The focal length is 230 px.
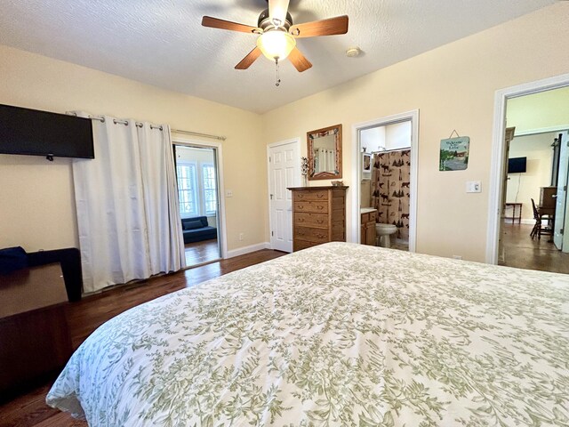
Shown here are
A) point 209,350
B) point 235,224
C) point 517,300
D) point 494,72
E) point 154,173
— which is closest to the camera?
point 209,350

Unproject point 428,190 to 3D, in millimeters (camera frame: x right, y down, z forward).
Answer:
(1689, -267, 2686)

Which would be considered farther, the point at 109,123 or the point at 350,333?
the point at 109,123

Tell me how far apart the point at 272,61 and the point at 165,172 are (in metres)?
2.04

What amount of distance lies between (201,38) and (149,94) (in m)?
1.43

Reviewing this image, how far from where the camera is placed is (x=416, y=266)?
1.43m

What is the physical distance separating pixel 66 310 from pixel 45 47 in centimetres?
259

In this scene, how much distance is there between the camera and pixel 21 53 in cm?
231

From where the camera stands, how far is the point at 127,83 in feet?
9.75

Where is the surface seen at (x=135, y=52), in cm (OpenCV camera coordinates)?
(-157, -169, 240)

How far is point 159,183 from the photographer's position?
324 cm

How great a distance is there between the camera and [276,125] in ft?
14.1

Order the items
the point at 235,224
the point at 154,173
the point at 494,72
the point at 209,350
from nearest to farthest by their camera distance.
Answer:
the point at 209,350 → the point at 494,72 → the point at 154,173 → the point at 235,224

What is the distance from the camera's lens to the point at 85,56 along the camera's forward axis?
2.45 meters

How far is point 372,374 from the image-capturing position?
61 centimetres

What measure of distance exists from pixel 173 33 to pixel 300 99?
7.11ft

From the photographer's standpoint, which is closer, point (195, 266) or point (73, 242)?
point (73, 242)

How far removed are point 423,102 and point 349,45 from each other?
107cm

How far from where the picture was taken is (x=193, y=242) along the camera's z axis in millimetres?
5594

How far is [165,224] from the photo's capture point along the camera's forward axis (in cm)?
328

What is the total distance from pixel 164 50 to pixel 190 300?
8.55 feet

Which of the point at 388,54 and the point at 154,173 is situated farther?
the point at 154,173

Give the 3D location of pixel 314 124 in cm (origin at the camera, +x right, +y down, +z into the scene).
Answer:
(48, -145, 371)
